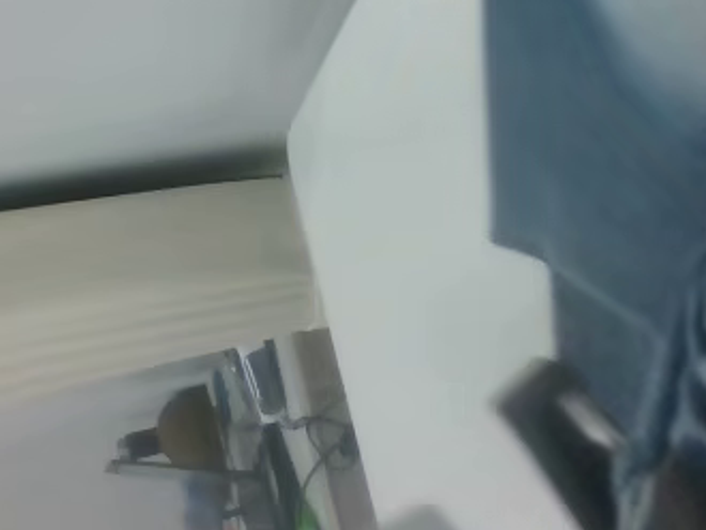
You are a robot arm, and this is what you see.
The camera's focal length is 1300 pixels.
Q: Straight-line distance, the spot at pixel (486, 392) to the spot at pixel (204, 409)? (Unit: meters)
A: About 1.835 m
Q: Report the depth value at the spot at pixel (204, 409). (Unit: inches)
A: About 97.3 in
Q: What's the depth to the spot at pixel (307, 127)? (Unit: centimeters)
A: About 93.7 cm
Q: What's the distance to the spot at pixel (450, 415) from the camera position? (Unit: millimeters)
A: About 753 mm
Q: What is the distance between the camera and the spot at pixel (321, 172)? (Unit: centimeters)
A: About 92.2 cm
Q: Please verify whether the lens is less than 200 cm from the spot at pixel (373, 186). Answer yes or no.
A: Yes
